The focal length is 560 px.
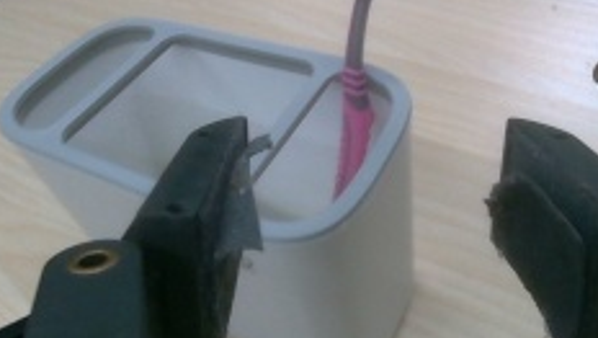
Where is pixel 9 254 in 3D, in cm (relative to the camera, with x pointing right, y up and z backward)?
(-15.9, -4.6, -31.8)

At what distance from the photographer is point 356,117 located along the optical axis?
0.627 ft

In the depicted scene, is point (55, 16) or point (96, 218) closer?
point (96, 218)

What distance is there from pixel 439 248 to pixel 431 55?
15.2 centimetres

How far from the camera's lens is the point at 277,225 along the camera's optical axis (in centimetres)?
15.5

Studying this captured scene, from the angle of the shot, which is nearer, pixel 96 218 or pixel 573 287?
pixel 573 287

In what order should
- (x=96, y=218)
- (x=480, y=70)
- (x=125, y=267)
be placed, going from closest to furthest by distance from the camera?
(x=125, y=267) < (x=96, y=218) < (x=480, y=70)

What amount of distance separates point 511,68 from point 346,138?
0.658ft

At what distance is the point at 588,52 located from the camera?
345 mm

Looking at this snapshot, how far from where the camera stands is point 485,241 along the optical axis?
270mm

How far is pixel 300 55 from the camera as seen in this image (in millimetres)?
208

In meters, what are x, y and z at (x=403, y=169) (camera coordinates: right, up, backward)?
(0.034, 0.000, -0.183)

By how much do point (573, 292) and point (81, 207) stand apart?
0.192 meters

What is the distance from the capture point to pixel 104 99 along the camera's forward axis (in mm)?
214

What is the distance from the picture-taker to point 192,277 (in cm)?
7.3

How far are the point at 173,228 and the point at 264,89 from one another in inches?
6.40

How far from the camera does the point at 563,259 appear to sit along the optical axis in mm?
78

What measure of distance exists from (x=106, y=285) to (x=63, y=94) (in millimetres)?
188

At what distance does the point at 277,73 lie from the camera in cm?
21.8

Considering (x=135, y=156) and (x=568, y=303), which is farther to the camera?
(x=135, y=156)

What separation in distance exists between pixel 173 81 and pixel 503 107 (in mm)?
194

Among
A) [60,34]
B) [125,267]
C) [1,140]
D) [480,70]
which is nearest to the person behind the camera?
[125,267]

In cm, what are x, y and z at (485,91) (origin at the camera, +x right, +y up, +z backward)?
(11.5, 4.8, -33.7)
